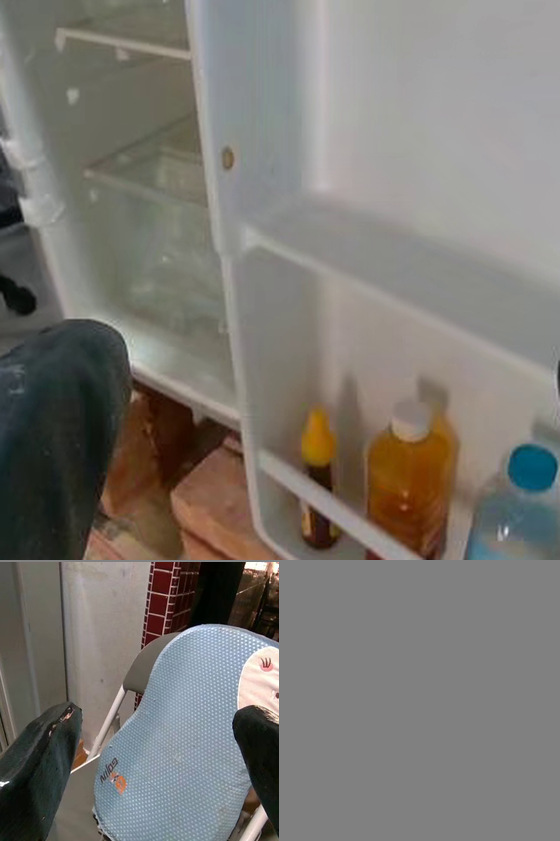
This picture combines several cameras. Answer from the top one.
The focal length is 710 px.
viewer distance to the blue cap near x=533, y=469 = 0.45 metres.
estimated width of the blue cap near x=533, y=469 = 0.03 metres.
